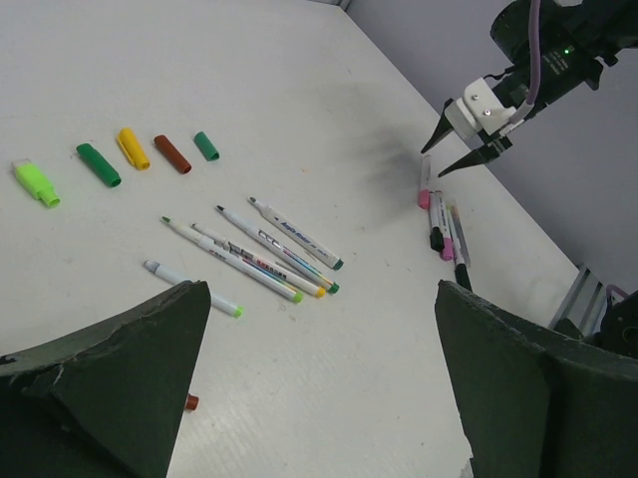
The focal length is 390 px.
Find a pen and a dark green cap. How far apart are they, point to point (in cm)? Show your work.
Pen: pixel (255, 233), depth ≈ 35.7 cm
Dark green cap: pixel (94, 159), depth ≈ 31.5 cm
Offset across the image ≈ 13.9 cm
Depth offset = 35.7 − 31.5 = 4.2 cm
Total distance = √(offset across the image² + depth offset²) = √(13.9² + 4.2²) = 14.5 cm
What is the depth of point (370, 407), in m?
0.322
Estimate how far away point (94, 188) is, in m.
0.310
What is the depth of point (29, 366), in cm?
6.8
